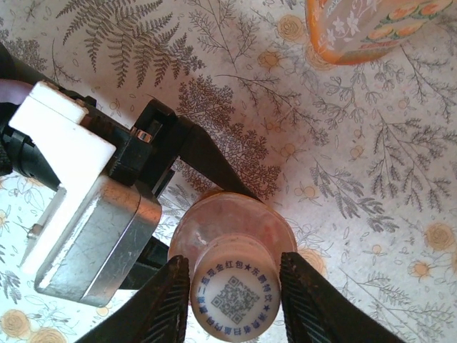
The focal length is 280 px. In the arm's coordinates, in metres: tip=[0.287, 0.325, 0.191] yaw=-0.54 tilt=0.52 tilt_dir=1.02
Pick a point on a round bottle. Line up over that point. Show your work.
Round bottle: at (228, 221)
Going straight down, the gripper lands at: (235, 267)
Error right in the picture: about -0.002 m
Error up in the picture: about 0.011 m
Picture right, in the arm's axes = (cos(yaw), sin(yaw)) = (cos(-0.54), sin(-0.54)) = (0.858, -0.514)
Picture up, in the arm's axes = (-sin(yaw), cos(yaw)) = (0.514, 0.858)
Move = error right * picture right + error up * picture up = -0.002 * (0.858, -0.514) + 0.011 * (0.514, 0.858) = (0.004, 0.010) m
Target = tip + move = (0.287, 0.325) + (0.004, 0.010) = (0.291, 0.335) m
Length of the move = sqrt(0.004^2 + 0.010^2) = 0.011 m
Lined up to begin with (within 0.02 m)? 0.011 < 0.02, so yes
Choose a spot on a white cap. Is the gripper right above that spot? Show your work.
White cap: at (234, 299)
Going straight down, the gripper lands at: (235, 267)
Error right in the picture: about -0.001 m
Error up in the picture: about -0.009 m
Picture right, in the arm's axes = (cos(yaw), sin(yaw)) = (cos(-0.54), sin(-0.54)) = (0.858, -0.514)
Picture up, in the arm's axes = (-sin(yaw), cos(yaw)) = (0.514, 0.858)
Move = error right * picture right + error up * picture up = -0.001 * (0.858, -0.514) + (-0.009) * (0.514, 0.858) = (-0.005, -0.007) m
Target = tip + move = (0.287, 0.325) + (-0.005, -0.007) = (0.282, 0.318) m
Length of the move = sqrt((-0.005)^2 + (-0.007)^2) = 0.009 m
Lined up (within 0.02 m)? 0.009 < 0.02, so yes
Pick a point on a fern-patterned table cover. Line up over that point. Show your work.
Fern-patterned table cover: at (343, 143)
Going straight down, the gripper lands at: (235, 267)
Error right in the picture: about 0.112 m
Error up in the picture: about 0.070 m
Picture right, in the arm's axes = (cos(yaw), sin(yaw)) = (cos(-0.54), sin(-0.54)) = (0.858, -0.514)
Picture up, in the arm's axes = (-sin(yaw), cos(yaw)) = (0.514, 0.858)
Move = error right * picture right + error up * picture up = 0.112 * (0.858, -0.514) + 0.070 * (0.514, 0.858) = (0.132, 0.002) m
Target = tip + move = (0.287, 0.325) + (0.132, 0.002) = (0.419, 0.327) m
Length of the move = sqrt(0.132^2 + 0.002^2) = 0.132 m
Lined up to begin with (within 0.02 m)? 0.132 >= 0.02, so no
